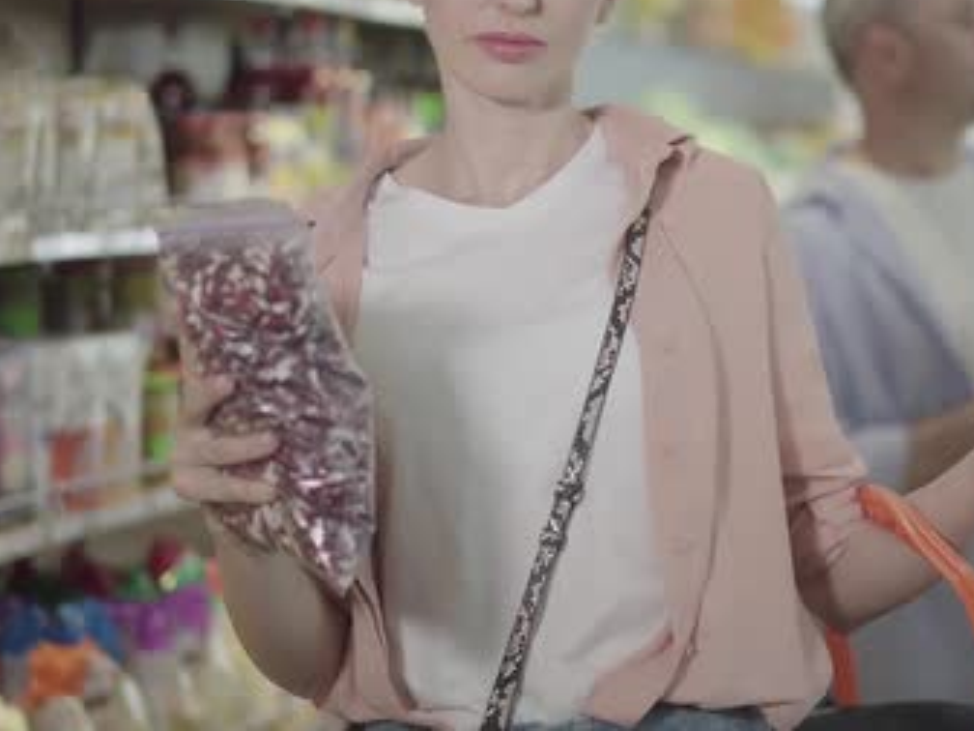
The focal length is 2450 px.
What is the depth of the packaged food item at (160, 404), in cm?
360.7
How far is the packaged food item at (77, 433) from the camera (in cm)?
335.7
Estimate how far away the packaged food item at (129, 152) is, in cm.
347.5
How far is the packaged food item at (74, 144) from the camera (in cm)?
335.2
